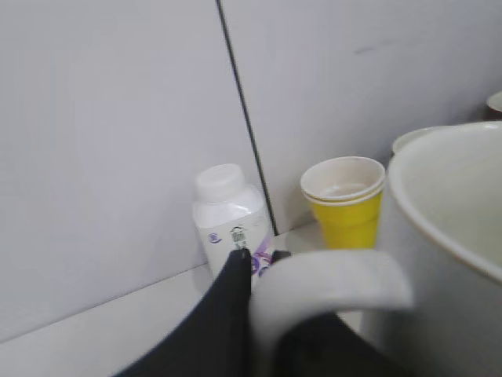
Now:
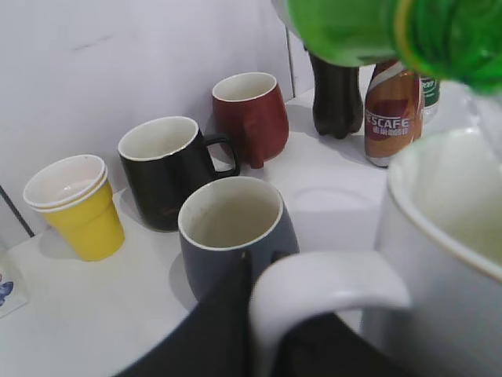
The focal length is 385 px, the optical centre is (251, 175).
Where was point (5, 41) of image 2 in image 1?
[301, 40]
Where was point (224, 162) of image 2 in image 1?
hidden
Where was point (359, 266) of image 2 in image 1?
moved
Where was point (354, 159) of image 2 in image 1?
out of view
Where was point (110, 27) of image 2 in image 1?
[391, 31]
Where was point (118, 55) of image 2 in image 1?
[391, 60]
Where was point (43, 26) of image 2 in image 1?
[334, 27]
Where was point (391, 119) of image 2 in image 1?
out of view
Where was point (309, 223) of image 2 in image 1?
out of view
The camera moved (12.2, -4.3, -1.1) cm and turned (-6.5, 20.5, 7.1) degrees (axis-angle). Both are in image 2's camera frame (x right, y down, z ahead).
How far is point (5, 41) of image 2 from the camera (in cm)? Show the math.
Same point in image 1: (301, 40)
Lens distortion: small
Without the rotation = (301, 40) rotated by (6.5, -20.5, -7.1) degrees = (139, -13)
Disparity in x = 139 - 5 = 134 px
Pixels from centre = 139 - 251 = -112 px
Depth = (focal length * move right - pixels from centre * move ahead) / disparity = (385 * 12.2 - (-112) * (-1.1)) / 134 = (4697 - 123.2) / 134 = 4573.8 / 134 = 34.1 cm
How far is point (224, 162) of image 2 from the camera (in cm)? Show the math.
Same point in image 1: hidden, so can't triangulate
Estimated depth ≈ 48.2 cm
